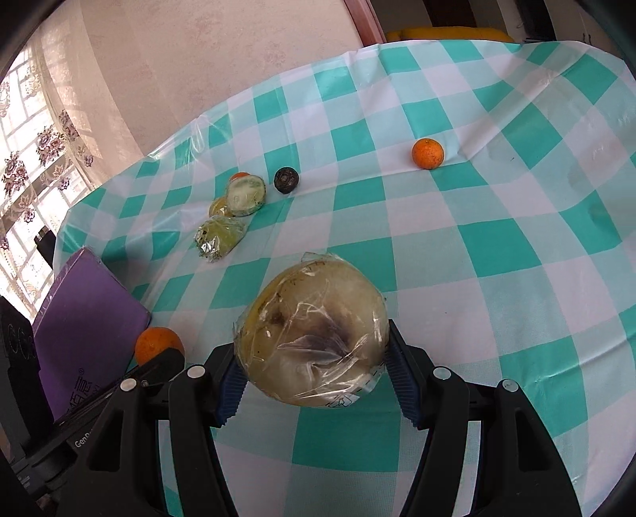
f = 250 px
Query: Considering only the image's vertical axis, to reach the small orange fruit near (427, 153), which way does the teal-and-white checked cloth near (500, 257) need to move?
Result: up
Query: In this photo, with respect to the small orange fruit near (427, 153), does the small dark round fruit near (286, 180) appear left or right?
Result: left
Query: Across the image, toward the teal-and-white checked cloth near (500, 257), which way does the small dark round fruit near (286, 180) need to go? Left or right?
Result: right
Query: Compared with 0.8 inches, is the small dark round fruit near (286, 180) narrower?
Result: no
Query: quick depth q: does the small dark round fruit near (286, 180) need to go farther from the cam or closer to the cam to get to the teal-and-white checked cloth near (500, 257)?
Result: closer
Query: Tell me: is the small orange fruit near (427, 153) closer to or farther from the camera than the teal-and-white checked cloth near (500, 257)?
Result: farther
